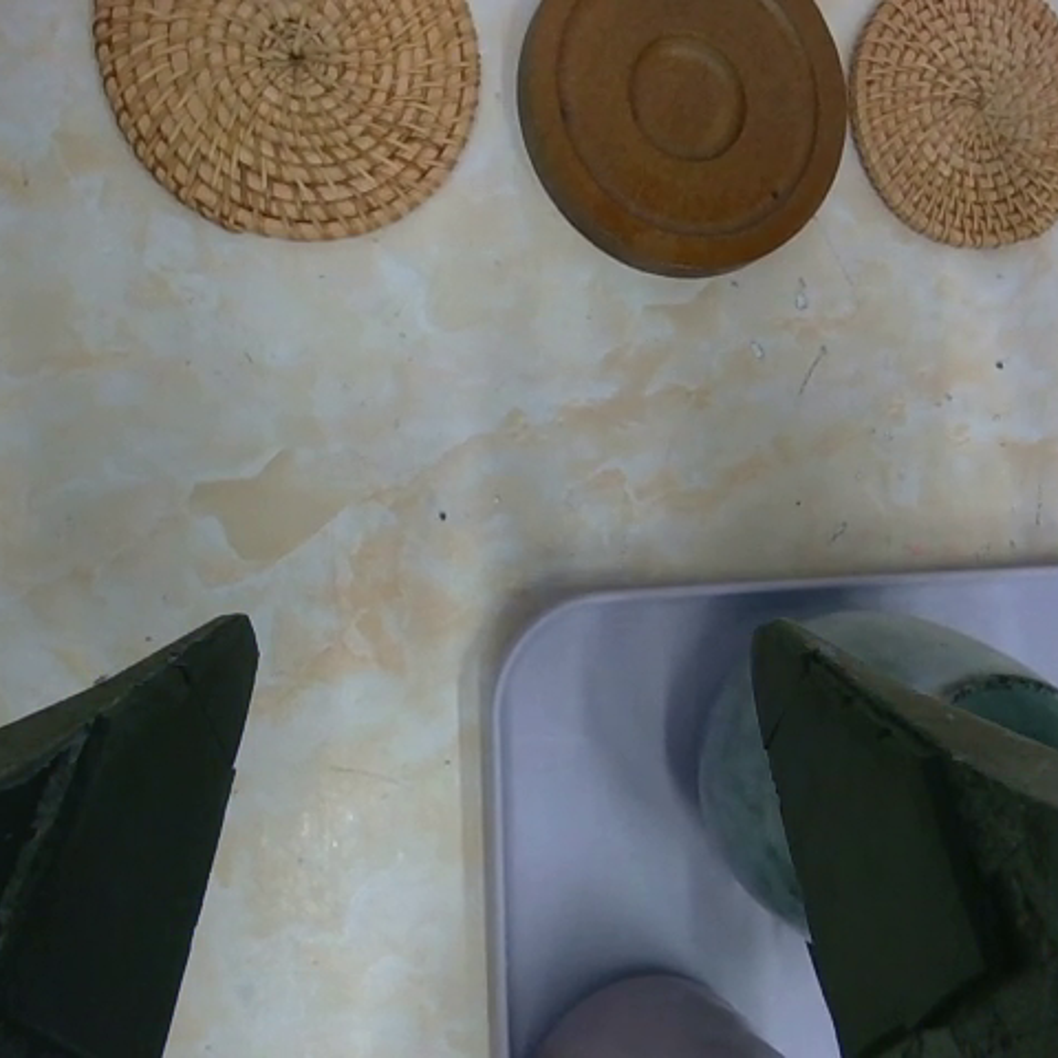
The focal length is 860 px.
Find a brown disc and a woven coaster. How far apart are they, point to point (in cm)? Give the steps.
Brown disc: at (679, 120), depth ≈ 26.9 cm
Woven coaster: at (298, 120), depth ≈ 24.3 cm
Offset in the image plane ≈ 11.4 cm
Depth offset = 26.9 - 24.3 = 2.6 cm
Distance = √(offset in the image plane² + depth offset²) = √(11.4² + 2.6²) = 11.7 cm
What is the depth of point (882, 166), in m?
0.290
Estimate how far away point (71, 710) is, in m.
0.102
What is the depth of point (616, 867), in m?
0.274
